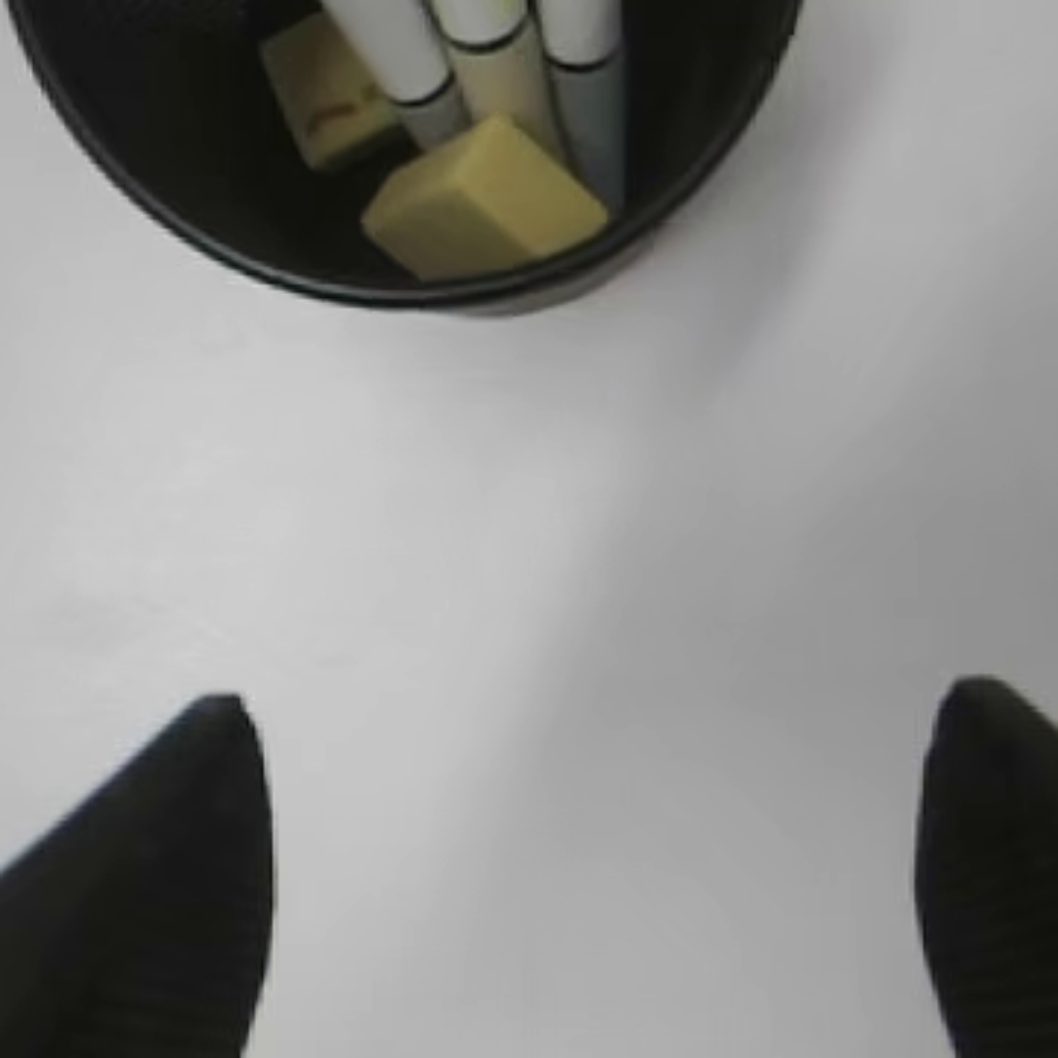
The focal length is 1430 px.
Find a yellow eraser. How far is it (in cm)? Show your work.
Location: (335, 112)
Edges: (286, 29), (361, 155)
Span in pixels = √((361 − 286)² + (155 − 29)²) = 147 px
Actual span ≈ 2.2 cm
Depth = focal length × actual span ÷ span in pixels = 1430 × 2.2 ÷ 147 = 21.4 cm
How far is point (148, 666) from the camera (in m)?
0.251
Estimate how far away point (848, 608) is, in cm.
25.0
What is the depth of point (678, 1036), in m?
0.259
